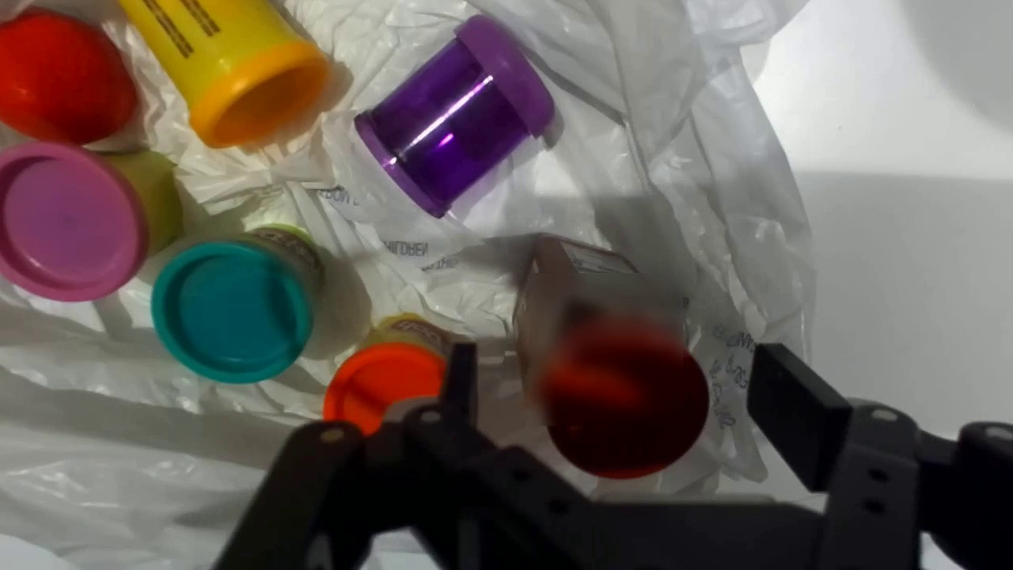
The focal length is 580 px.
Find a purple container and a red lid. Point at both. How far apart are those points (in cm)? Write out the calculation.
Purple container: pixel (469, 105), depth ≈ 19.1 cm
Red lid: pixel (624, 382), depth ≈ 15.0 cm
Difference in the image plane ≈ 9.5 cm
Depth difference = 19.1 - 15.0 = 4.1 cm
Straight-line distance = sqrt(difference in the image plane^2 + depth difference^2) = sqrt(9.5^2 + 4.1^2) = 10.3 cm
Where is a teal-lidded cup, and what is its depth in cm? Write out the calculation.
Location: (237, 287)
Opposite edges: (223, 240), (262, 380)
Size in the image = sqrt((262 - 223)^2 + (380 - 240)^2) = 145 px
Physical size ≈ 4.9 cm
Depth = focal length * physical size / size in the image = 580 * 4.9 / 145 = 19.6 cm
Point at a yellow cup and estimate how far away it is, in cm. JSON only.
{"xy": [248, 72], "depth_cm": 17.7}
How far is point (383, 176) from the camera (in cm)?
21.8
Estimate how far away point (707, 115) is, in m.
0.168
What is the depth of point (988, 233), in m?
0.256
